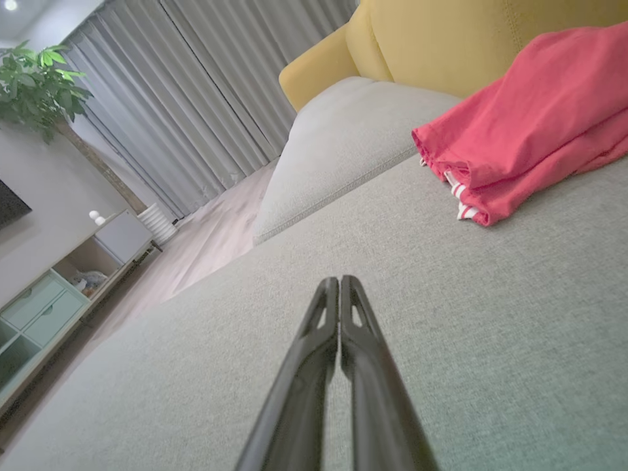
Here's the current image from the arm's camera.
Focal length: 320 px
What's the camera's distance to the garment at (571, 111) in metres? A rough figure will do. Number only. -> 0.2
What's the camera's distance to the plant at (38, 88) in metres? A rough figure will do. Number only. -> 2.7
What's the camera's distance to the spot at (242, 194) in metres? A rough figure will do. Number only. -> 3.1
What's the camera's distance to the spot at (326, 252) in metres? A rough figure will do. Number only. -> 0.3
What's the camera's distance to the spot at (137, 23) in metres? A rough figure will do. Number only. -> 3.3
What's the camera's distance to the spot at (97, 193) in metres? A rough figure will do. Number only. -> 3.2
